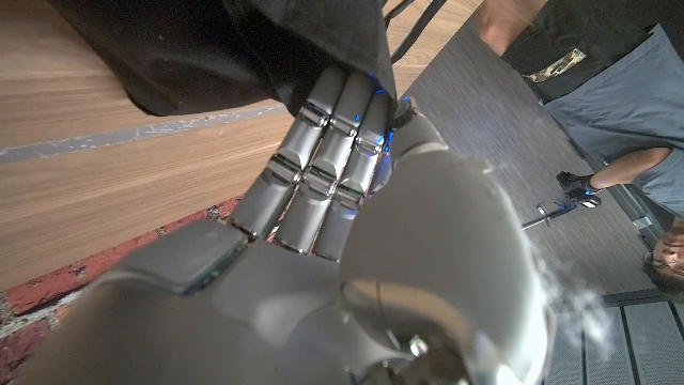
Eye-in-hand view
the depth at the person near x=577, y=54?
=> That's 76.9 cm.
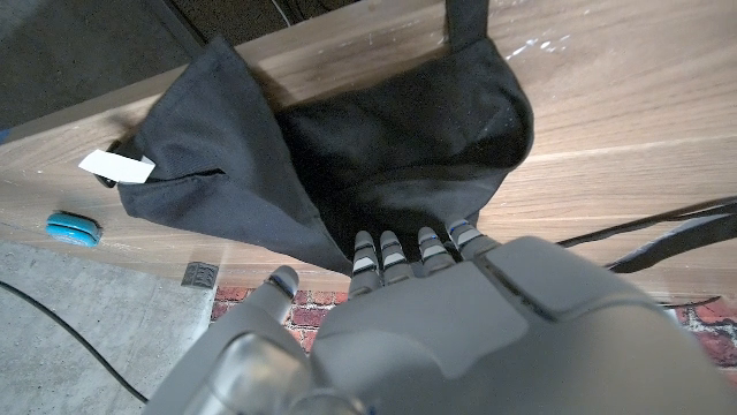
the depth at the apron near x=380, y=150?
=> That's 17.5 cm.
